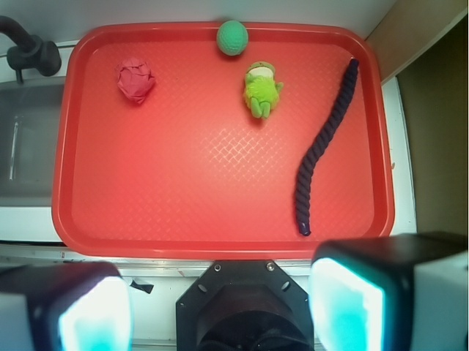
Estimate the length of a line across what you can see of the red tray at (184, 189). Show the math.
Real size ≈ 23.7 cm
Edge pixels: (223, 54), (223, 259)
Apparent size = 259 - 54 = 205 px
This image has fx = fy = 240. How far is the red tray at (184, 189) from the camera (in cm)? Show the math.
Distance = focal length · real size / apparent size = 240 · 23.7 / 205 = 27.7 cm
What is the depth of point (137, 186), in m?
0.271
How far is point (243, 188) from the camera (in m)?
0.274
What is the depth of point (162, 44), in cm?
28.7
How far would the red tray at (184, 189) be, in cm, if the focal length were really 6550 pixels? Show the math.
Distance = focal length · real size / apparent size = 6550 · 23.7 / 205 = 757.2 cm
